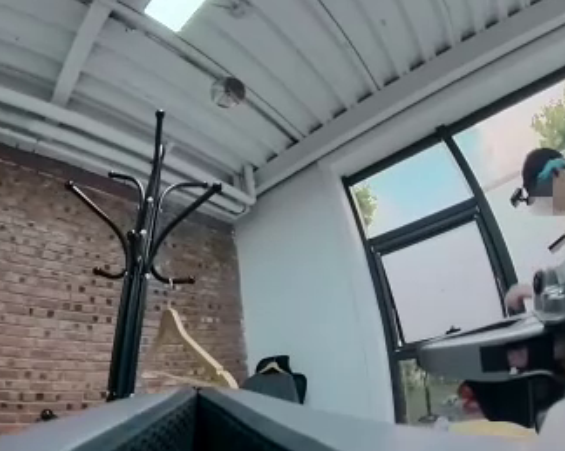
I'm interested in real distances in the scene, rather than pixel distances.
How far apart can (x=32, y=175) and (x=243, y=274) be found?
2.013 meters

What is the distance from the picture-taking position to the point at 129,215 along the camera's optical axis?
68.49 inches

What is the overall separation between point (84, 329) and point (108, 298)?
26.1cm

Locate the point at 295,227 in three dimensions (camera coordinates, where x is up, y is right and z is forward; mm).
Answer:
(-15, 118, 2440)

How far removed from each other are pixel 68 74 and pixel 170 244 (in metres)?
1.406

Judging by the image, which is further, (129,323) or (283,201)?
(283,201)

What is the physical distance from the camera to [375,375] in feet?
5.460

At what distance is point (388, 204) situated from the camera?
2348 millimetres

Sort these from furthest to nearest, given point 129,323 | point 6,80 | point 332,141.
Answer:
point 332,141 > point 6,80 > point 129,323

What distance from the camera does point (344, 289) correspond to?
2.011 metres

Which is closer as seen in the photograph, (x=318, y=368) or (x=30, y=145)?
(x=30, y=145)

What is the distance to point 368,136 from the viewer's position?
2.283 meters

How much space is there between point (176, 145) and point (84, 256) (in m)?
1.261

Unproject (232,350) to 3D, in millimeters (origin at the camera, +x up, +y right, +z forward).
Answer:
(-1087, -388, 2092)

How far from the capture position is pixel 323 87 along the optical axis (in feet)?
6.663

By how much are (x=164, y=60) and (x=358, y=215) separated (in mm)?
1899

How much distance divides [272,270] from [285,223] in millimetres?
453

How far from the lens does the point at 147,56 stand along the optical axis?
1.409 meters

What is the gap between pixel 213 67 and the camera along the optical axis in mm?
1637

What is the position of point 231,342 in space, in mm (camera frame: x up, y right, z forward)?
(-1014, -409, 2114)

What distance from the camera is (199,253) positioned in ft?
7.295

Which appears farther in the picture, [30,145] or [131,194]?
[131,194]

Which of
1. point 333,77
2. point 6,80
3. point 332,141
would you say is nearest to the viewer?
point 6,80
